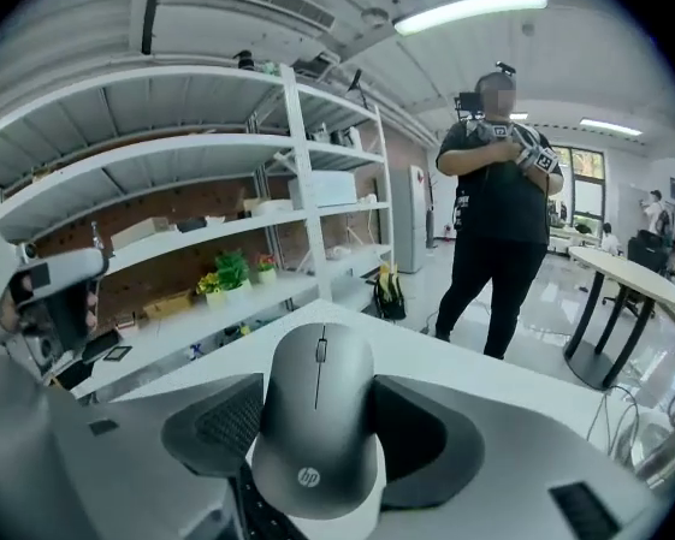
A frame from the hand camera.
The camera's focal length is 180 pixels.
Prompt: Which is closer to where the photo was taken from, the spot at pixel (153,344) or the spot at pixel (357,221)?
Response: spot at pixel (153,344)

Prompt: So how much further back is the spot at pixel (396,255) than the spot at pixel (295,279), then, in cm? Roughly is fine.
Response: 151

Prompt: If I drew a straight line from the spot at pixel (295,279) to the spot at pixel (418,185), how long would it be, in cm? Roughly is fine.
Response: 218

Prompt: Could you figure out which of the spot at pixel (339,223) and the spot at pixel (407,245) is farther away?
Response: spot at pixel (407,245)

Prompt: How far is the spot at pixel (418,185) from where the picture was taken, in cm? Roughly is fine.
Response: 233

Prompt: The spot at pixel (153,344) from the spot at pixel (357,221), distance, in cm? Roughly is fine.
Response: 236

